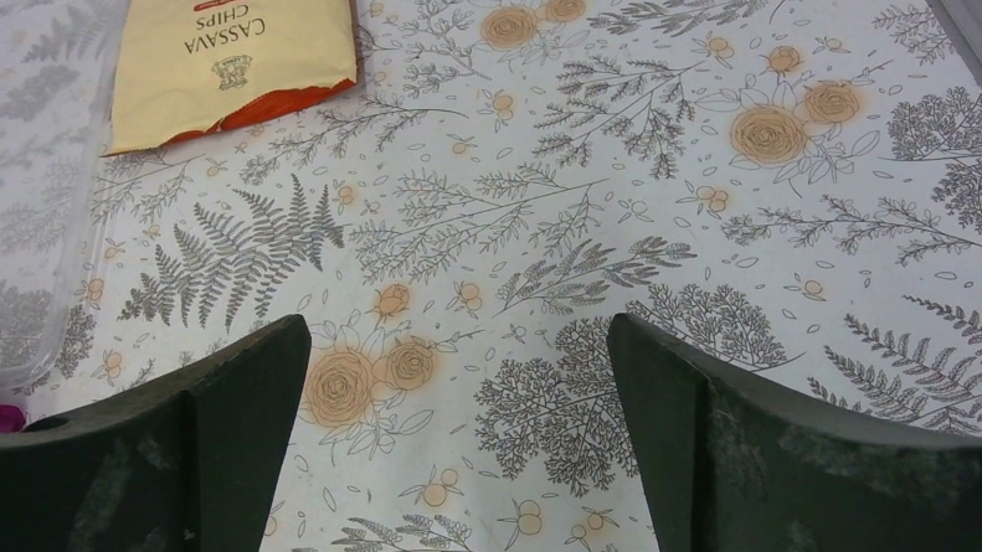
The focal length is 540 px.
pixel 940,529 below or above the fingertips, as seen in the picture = below
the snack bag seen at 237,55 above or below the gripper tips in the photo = above
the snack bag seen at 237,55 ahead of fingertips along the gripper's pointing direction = 286 millimeters
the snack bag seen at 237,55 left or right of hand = left
